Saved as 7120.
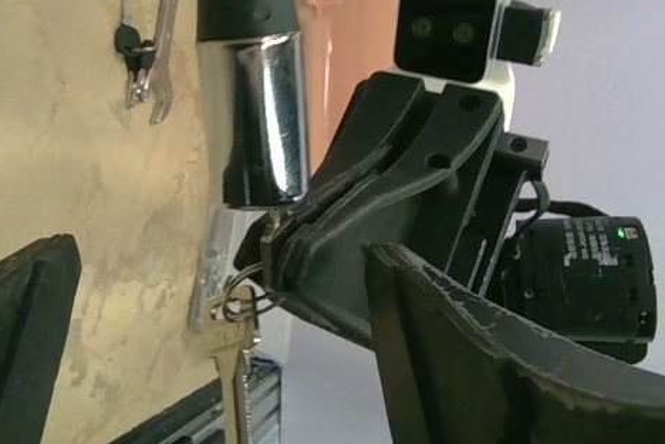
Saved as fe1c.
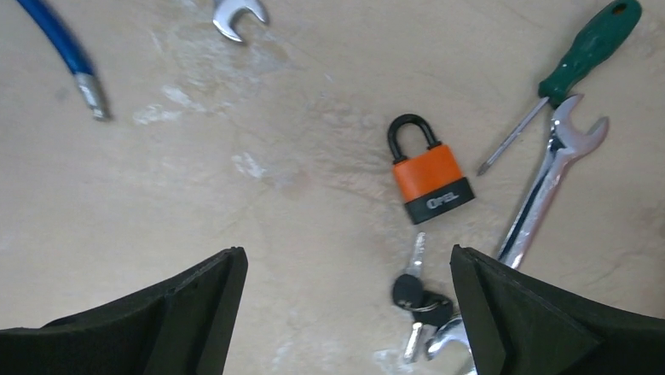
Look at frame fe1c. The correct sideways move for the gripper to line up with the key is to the right.
